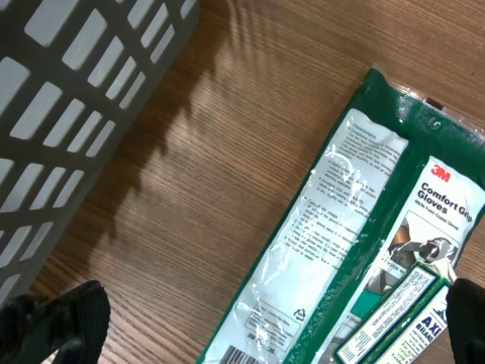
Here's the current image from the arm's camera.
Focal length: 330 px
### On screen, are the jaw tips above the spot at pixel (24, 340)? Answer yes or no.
Yes.

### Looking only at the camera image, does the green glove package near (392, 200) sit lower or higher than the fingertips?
The green glove package near (392, 200) is higher in the camera image.

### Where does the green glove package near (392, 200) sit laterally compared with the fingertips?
Close to 3.2 inches to the right.

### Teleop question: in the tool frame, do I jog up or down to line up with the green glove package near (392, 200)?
Shift down.

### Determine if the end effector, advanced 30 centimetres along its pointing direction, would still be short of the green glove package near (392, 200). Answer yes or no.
No.

